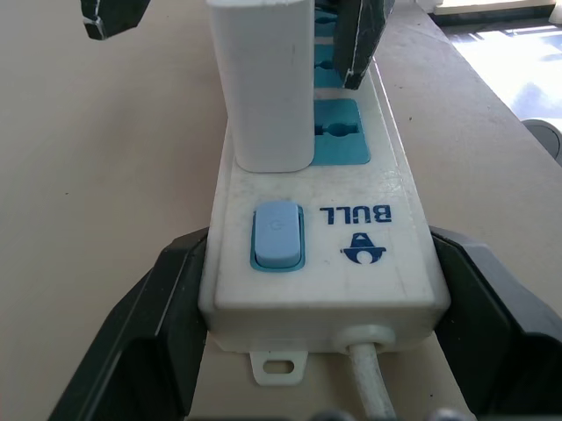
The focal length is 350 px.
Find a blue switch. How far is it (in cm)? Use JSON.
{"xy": [277, 225], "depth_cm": 8.6}
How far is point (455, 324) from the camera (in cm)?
7.6
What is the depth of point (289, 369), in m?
0.097
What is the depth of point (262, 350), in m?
0.093
